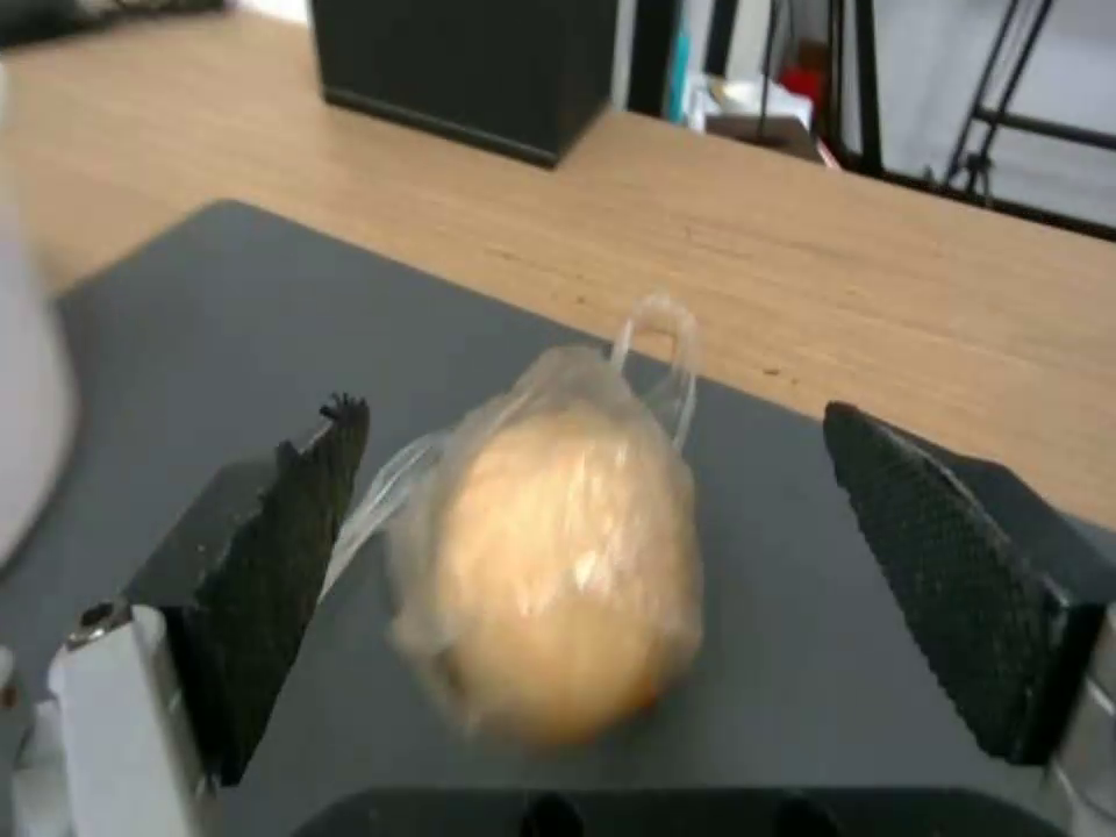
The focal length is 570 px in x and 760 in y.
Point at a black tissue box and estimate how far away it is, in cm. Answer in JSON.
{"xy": [509, 77], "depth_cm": 38.8}
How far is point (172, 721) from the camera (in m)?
0.066
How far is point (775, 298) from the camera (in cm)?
31.6
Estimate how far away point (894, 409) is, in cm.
26.3
